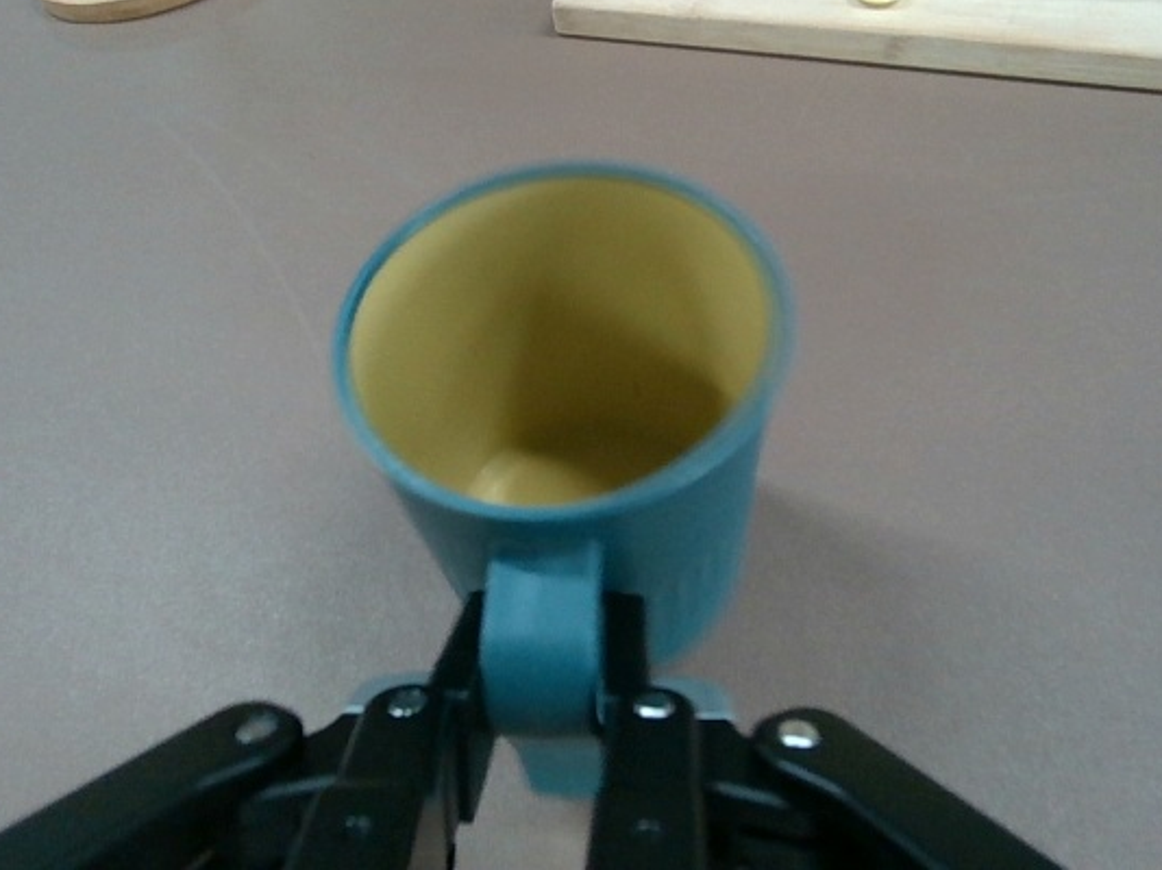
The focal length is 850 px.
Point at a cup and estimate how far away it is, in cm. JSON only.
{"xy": [562, 349], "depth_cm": 21.3}
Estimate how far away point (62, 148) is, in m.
0.384
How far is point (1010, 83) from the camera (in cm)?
34.0
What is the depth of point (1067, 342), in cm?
25.6
